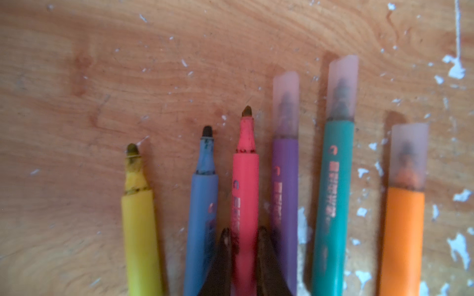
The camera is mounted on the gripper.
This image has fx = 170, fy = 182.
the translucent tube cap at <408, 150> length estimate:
3.5 cm
